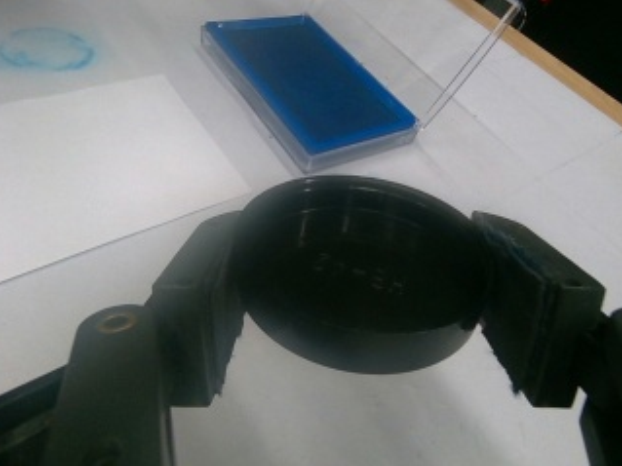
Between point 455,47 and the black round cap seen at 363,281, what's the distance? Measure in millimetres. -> Approx. 371 millimetres
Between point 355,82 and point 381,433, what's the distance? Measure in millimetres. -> Approx. 211 millimetres
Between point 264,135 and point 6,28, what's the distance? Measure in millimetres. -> Approx. 170 millimetres
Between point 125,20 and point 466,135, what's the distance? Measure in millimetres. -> Approx. 249 millimetres
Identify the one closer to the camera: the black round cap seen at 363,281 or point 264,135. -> The black round cap seen at 363,281
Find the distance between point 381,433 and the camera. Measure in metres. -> Approx. 0.159 metres
